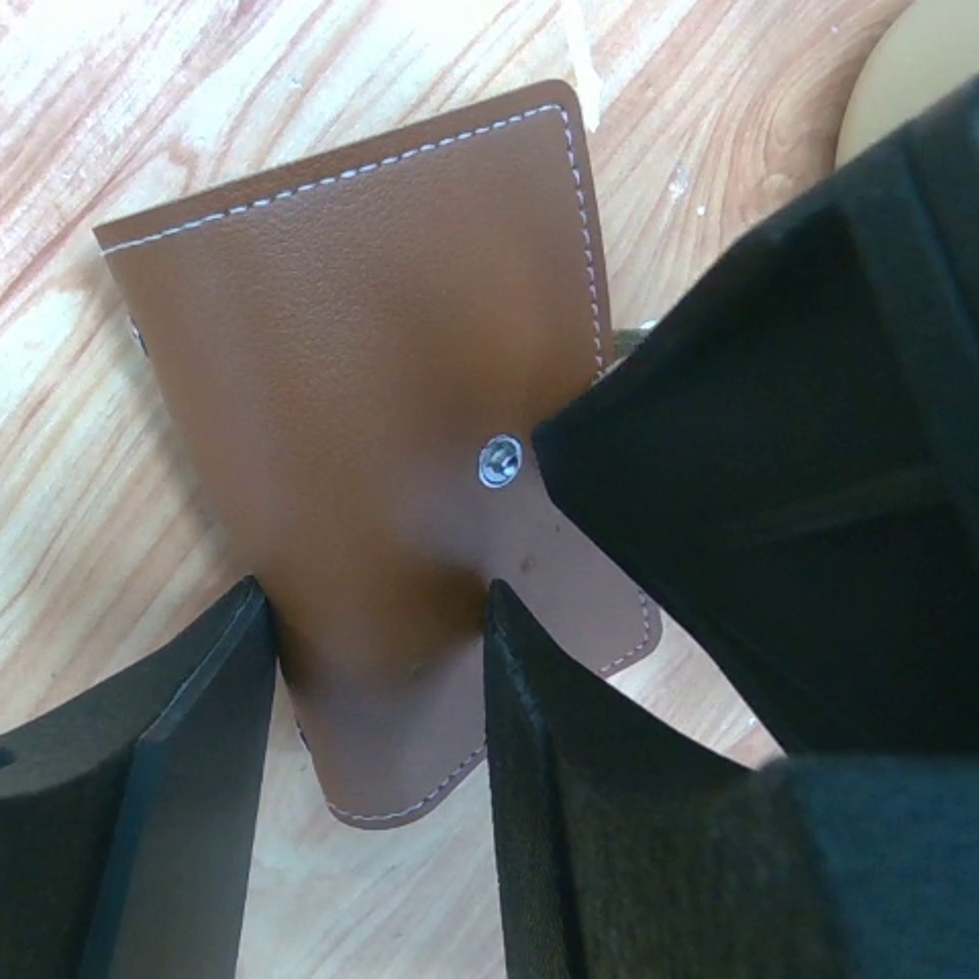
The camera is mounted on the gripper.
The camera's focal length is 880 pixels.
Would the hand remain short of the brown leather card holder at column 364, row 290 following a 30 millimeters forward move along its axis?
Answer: Nope.
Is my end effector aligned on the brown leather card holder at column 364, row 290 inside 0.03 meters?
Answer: Nope.
